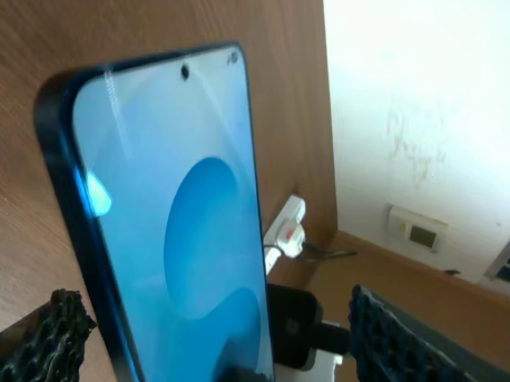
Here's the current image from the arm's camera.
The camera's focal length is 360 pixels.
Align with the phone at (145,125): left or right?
left
